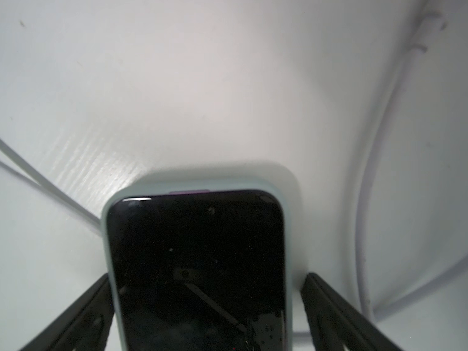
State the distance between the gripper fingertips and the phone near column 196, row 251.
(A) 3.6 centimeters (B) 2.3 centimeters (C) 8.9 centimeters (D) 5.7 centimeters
(B)
